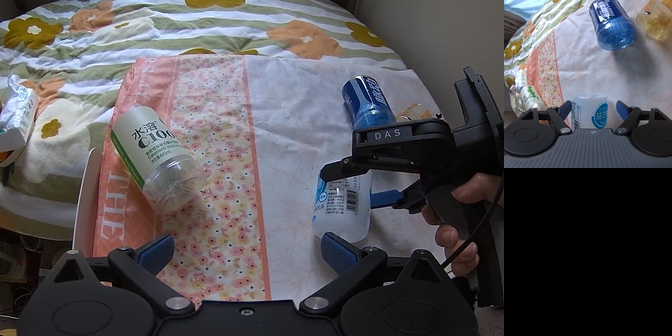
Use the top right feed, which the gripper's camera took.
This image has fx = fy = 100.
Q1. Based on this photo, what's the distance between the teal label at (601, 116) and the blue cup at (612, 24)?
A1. The actual distance between the teal label at (601, 116) and the blue cup at (612, 24) is close to 11.9 cm.

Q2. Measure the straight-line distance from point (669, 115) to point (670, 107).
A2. The 3D distance between point (669, 115) and point (670, 107) comes to 1.3 cm.

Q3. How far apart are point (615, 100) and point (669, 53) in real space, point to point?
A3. The distance of point (615, 100) from point (669, 53) is about 12.7 cm.

